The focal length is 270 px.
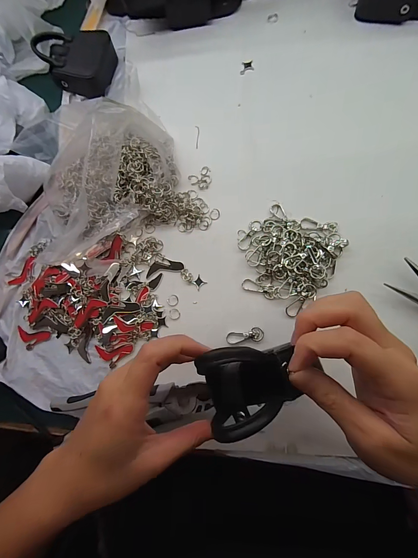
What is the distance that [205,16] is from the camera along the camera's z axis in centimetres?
37.1

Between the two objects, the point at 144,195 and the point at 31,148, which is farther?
the point at 31,148

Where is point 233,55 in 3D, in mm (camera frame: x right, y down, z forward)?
(32, -296, 368)

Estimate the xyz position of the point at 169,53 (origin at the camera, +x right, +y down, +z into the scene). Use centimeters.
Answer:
(-5.7, -31.4, 38.5)

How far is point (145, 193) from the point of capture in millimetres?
306

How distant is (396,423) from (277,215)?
22.3 centimetres

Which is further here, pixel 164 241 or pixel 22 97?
pixel 22 97

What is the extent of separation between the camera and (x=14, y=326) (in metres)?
0.329

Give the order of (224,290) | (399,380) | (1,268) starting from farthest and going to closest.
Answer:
1. (1,268)
2. (224,290)
3. (399,380)

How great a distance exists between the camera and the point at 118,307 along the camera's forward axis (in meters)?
0.311

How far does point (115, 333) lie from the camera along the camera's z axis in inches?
12.10

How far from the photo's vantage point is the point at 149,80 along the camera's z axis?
0.376 metres

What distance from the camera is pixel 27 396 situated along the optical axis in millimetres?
297

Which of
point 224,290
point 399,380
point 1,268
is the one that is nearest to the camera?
point 399,380

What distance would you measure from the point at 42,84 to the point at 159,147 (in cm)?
26.9

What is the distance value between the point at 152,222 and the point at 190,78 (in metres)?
0.209

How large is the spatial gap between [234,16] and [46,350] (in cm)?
50.1

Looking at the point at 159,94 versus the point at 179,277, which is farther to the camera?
the point at 159,94

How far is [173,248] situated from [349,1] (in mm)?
384

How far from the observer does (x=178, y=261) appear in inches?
12.51

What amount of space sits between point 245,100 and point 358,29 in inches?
6.42

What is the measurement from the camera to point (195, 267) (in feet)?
1.029

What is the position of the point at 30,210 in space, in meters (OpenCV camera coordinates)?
(-0.235, -0.089, 0.349)
